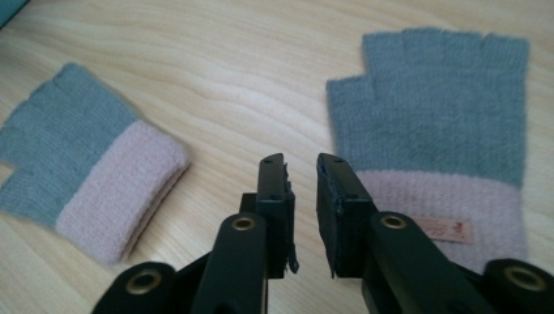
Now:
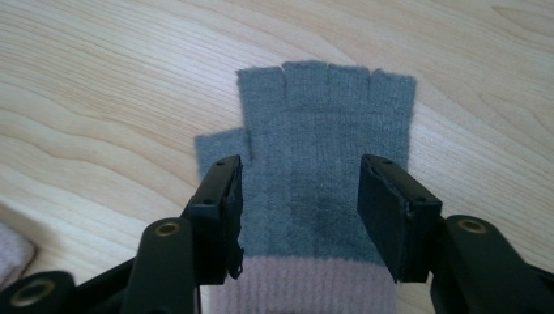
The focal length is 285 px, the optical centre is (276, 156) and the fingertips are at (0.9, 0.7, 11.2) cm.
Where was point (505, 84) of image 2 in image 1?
out of view
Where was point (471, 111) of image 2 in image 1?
out of view
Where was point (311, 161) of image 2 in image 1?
[432, 100]
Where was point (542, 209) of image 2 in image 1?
out of view
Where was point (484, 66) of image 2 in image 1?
out of view
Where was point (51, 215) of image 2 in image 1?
[201, 140]
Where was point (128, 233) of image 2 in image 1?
[260, 155]
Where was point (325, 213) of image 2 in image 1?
[448, 140]
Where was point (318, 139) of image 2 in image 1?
[437, 84]
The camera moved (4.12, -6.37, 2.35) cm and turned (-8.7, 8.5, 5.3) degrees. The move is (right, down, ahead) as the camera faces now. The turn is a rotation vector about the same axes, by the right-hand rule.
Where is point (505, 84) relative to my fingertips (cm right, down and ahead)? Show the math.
In image 1: out of view, so can't triangulate
Depth by eye ≈ 15.4 cm
Right of the camera ≈ 12.5 cm
Down from the camera ≈ -4.0 cm
Offset = (right, down, depth) - fingertips = (12.5, -4.0, 15.4) - (0.9, 0.7, 11.2) = (11.6, -4.7, 4.2) cm
Would closing now pinch that exact spot? no
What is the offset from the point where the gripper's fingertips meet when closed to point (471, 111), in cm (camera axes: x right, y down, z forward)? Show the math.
In image 1: out of view, so can't triangulate
Depth by eye ≈ 15.2 cm
Right of the camera = (x - centre x) * depth / focal length = (471 - 276) * 15.2 / 285 = 10.4 cm
Down from the camera = (y - centre y) * depth / focal length = (111 - 156) * 15.2 / 285 = -2.4 cm
Offset = (right, down, depth) - fingertips = (10.4, -2.4, 15.2) - (0.9, 0.7, 11.2) = (9.5, -3.1, 4.0) cm
Would closing now pinch that exact spot? no
